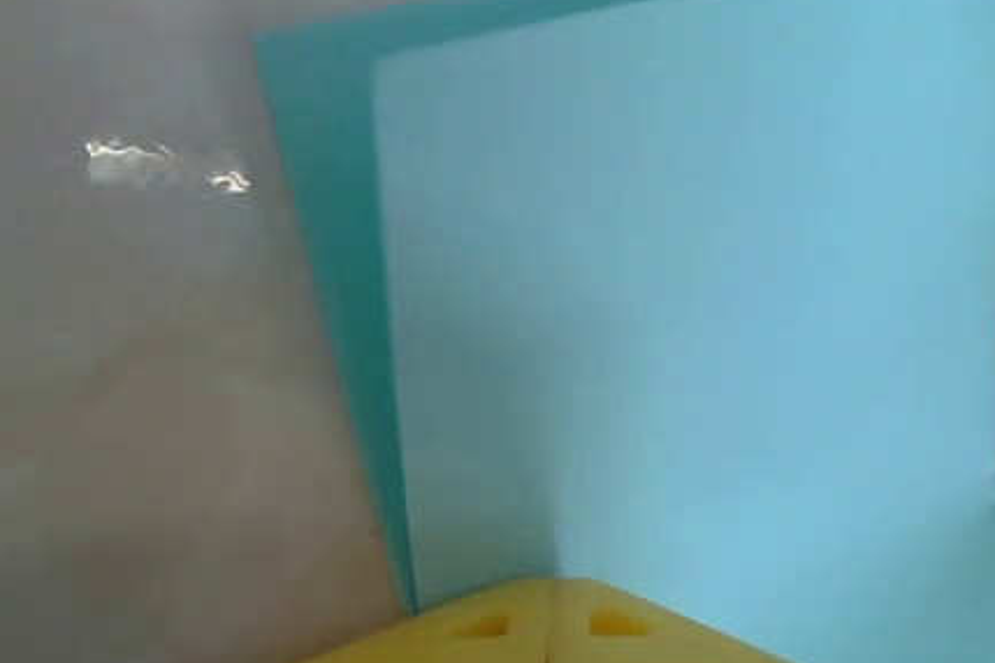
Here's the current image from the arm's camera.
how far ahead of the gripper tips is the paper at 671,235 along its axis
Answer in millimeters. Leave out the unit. 15
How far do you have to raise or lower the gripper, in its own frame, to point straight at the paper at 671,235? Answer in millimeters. 37 up
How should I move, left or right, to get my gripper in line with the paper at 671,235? right
